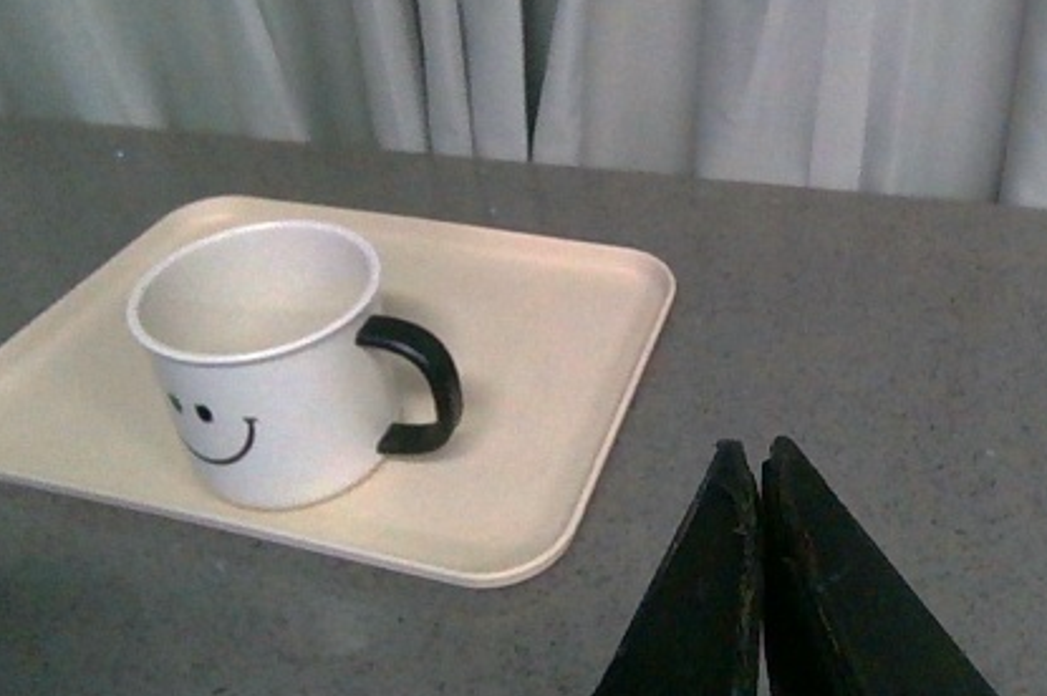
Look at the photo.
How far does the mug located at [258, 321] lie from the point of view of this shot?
16.9 inches.
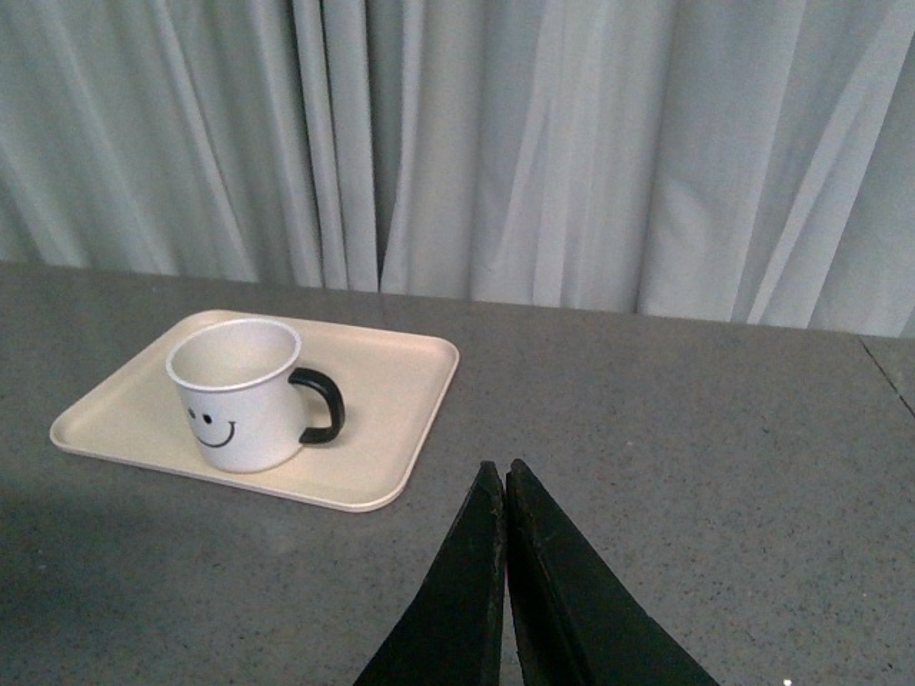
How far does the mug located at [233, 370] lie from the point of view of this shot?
17.7 inches.
